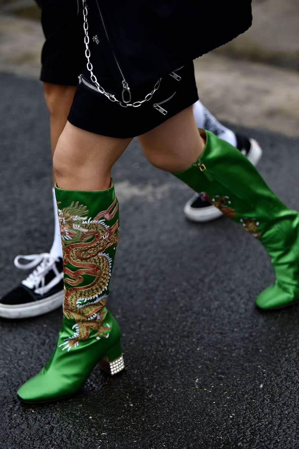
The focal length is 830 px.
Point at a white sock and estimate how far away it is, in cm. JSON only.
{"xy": [56, 233], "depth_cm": 201.5}
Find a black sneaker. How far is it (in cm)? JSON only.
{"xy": [200, 201], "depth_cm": 236.7}
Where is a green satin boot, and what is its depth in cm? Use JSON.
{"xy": [83, 297], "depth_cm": 168.9}
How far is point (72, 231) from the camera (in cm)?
162.3
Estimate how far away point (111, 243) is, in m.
1.679
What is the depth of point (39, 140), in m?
3.006
